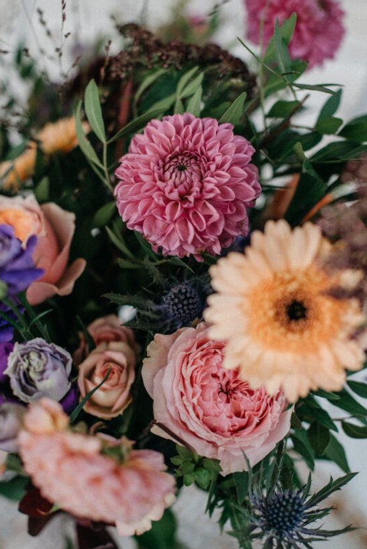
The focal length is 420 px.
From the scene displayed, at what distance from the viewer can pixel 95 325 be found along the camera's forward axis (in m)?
0.35

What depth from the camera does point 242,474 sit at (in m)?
0.32

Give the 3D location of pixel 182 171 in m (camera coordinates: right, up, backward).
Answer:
(0.00, 0.07, -0.26)

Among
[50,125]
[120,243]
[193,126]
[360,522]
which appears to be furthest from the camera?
[360,522]

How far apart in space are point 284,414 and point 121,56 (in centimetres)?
31

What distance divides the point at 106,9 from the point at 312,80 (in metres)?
0.60

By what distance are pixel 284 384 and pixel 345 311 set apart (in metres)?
0.05

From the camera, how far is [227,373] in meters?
0.28

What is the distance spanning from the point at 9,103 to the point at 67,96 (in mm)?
65

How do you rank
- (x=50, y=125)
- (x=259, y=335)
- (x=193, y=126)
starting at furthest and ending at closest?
(x=50, y=125) > (x=193, y=126) > (x=259, y=335)

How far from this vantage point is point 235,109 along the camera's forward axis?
0.93 ft

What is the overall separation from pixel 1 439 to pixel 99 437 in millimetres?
57

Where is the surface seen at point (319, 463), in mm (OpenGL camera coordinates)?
(223, -309, -692)

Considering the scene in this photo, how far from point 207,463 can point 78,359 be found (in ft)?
0.44

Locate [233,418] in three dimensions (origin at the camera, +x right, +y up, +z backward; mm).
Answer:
(32, -94, -275)

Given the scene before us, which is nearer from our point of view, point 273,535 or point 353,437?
point 273,535

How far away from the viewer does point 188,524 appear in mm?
531

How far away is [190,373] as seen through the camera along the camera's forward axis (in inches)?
10.5

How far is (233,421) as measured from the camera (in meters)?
0.27

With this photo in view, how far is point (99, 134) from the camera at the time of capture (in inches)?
12.2

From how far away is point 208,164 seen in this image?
26 cm

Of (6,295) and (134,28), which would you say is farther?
(134,28)

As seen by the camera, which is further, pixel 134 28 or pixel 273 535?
pixel 134 28
